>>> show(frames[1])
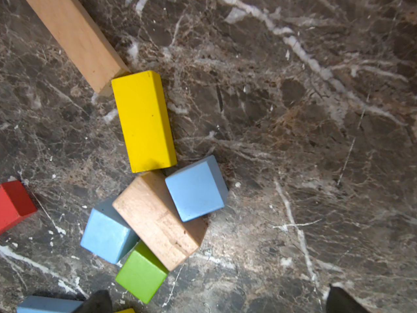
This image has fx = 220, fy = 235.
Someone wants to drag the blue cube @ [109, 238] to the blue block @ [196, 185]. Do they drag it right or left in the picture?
right
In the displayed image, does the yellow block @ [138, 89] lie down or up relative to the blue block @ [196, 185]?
up
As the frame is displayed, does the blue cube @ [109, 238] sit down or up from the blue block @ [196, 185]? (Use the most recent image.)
down
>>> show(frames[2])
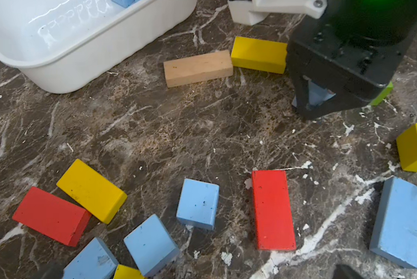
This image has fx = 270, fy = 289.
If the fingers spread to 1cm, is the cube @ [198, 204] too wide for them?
yes
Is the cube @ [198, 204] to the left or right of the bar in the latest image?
right
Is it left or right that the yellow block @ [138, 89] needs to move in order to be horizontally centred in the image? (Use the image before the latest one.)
right
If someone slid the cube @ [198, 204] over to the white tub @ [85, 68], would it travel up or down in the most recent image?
up
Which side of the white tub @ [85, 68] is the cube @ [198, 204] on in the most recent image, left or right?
right
